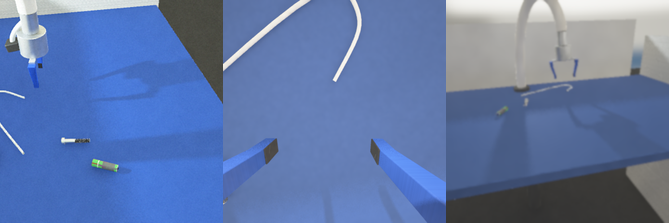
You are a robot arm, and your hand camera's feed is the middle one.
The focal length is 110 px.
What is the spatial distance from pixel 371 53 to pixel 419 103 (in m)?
0.114

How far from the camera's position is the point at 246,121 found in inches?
7.07

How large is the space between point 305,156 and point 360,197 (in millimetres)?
137

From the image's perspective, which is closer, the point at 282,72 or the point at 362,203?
the point at 282,72

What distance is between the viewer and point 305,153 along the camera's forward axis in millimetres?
196

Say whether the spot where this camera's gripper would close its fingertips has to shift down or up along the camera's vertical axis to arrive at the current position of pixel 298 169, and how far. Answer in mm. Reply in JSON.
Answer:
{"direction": "down", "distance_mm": 75}

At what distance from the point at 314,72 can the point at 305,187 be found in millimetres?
206

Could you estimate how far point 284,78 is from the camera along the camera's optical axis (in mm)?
168

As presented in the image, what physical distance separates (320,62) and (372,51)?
0.257ft

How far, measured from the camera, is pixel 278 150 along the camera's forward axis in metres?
0.192

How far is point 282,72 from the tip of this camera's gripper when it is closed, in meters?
0.131

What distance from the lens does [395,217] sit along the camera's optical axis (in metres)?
0.235

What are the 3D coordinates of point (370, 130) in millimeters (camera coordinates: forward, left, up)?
(192, -62, -32)

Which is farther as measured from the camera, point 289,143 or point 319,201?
point 319,201

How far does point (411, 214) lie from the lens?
0.771 feet

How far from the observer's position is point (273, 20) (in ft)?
0.486

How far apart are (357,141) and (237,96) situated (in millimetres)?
206

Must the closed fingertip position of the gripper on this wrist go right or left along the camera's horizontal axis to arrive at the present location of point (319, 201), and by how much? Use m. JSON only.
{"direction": "left", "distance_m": 0.020}

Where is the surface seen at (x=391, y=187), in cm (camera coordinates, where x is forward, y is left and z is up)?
(21.8, -11.2, -14.8)

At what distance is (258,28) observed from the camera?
0.154m

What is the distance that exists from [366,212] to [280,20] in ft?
1.202

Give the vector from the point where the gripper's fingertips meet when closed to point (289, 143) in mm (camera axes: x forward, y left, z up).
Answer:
(93, 68, -25)

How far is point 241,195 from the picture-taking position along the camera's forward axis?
0.208 meters

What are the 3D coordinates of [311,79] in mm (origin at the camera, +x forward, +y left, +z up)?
(170, 36, 48)

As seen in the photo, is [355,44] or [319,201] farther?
[319,201]

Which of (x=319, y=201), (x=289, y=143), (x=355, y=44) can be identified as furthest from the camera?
(x=319, y=201)

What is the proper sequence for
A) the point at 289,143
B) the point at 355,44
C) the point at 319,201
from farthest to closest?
the point at 319,201
the point at 289,143
the point at 355,44
